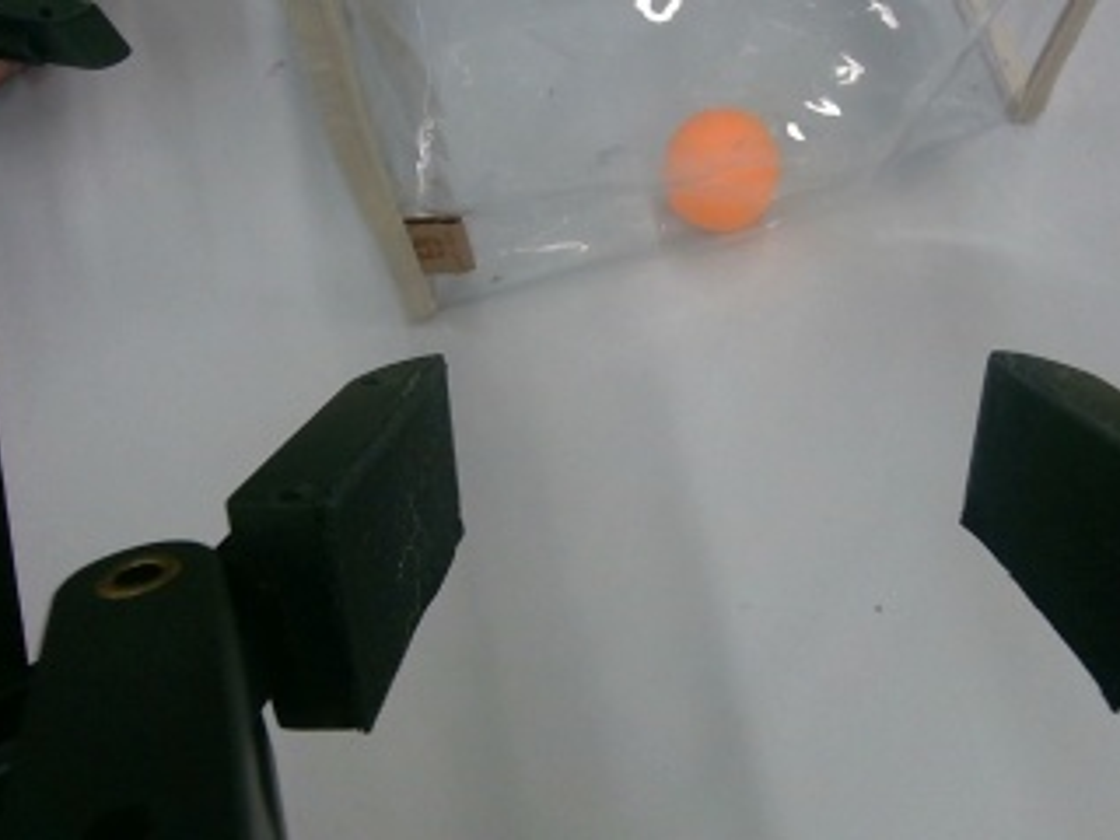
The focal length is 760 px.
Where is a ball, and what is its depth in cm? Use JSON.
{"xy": [722, 169], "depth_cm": 28.9}
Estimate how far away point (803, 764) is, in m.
0.254
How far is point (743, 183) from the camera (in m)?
0.288
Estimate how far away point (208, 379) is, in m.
0.282
